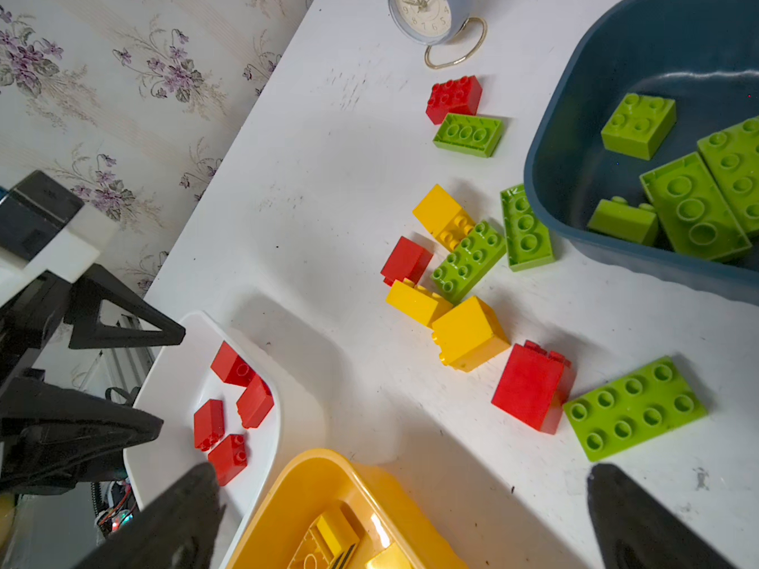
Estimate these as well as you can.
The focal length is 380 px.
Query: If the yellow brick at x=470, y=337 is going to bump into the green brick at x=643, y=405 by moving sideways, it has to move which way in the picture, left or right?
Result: Right.
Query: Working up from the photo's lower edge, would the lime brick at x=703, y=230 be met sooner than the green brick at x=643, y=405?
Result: No.
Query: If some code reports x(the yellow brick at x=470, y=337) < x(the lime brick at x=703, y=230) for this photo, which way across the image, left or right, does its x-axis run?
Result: Right.
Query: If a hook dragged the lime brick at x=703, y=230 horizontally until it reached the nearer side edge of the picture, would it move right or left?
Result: Right.
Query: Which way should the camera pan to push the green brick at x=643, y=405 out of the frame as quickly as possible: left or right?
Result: Left.
